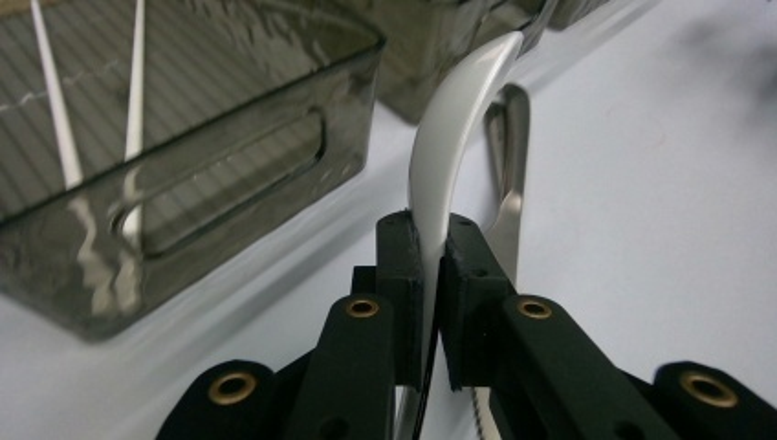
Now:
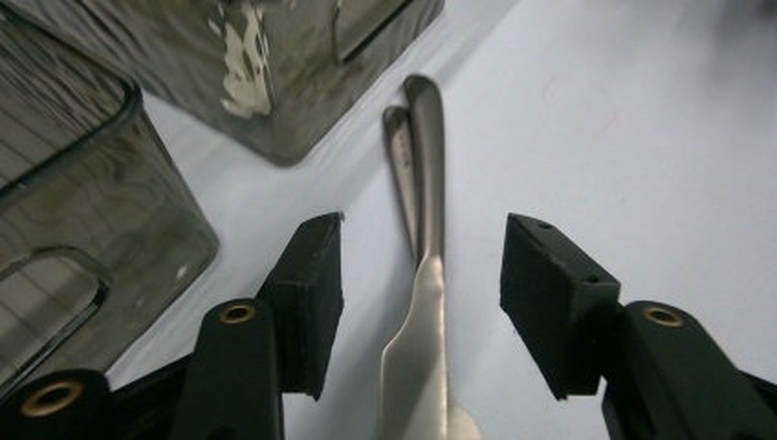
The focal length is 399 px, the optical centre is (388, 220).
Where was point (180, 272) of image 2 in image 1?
[345, 169]
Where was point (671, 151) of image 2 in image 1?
[705, 171]
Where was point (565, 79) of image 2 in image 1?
[626, 107]
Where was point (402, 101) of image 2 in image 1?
[500, 99]
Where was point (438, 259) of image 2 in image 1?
[518, 196]
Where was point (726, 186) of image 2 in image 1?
[747, 203]
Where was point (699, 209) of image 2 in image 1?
[721, 214]
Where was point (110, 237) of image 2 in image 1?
[339, 120]
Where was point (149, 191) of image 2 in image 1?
[364, 100]
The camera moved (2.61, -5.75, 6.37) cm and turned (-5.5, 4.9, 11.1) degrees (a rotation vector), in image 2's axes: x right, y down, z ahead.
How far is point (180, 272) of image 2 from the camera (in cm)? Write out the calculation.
Same point in image 1: (345, 169)
Lens distortion: small
Corrected for the turn = (345, 169) rotated by (5.5, -4.9, -11.1) degrees = (296, 142)
Shift in y = 142 − 272 = -130 px
Pixels from centre = 142 − 220 = -78 px
Depth = (focal length × move down − pixels from centre × move ahead) ÷ shift = (399 × (-5.75) − (-78) × 6.37) ÷ (-130) = (-2294.25 − (-496.86)) ÷ (-130) = -1797.39 ÷ (-130) = 13.8 cm
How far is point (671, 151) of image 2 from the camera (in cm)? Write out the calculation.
Same point in image 1: (705, 171)
Lens distortion: small
Corrected for the turn = (705, 171) rotated by (5.5, -4.9, -11.1) degrees = (641, 81)
Shift in y = 81 − 151 = -70 px
Pixels from centre = 81 − 220 = -139 px
Depth = (focal length × move down − pixels from centre × move ahead) ÷ shift = (399 × (-5.75) − (-139) × 6.37) ÷ (-70) = (-2294.25 − (-885.43)) ÷ (-70) = -1408.82 ÷ (-70) = 20.1 cm
